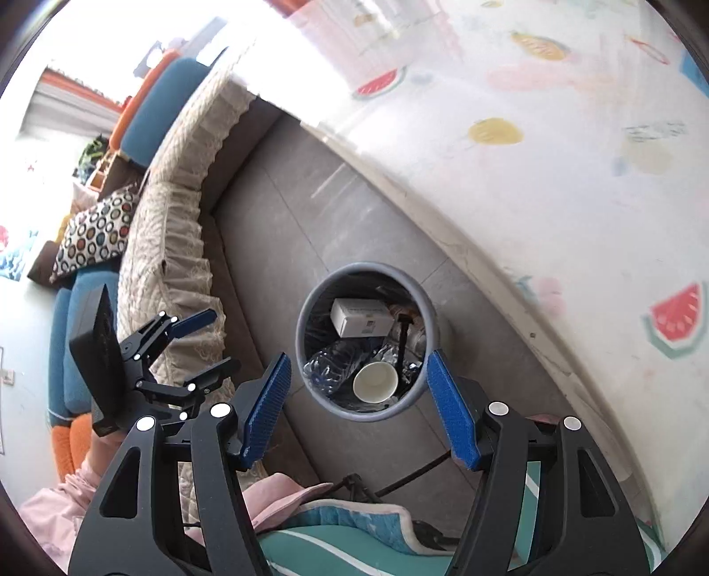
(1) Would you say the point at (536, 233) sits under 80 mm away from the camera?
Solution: no
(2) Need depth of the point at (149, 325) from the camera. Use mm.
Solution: roughly 226 mm
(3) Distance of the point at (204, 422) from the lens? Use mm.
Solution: roughly 65 mm
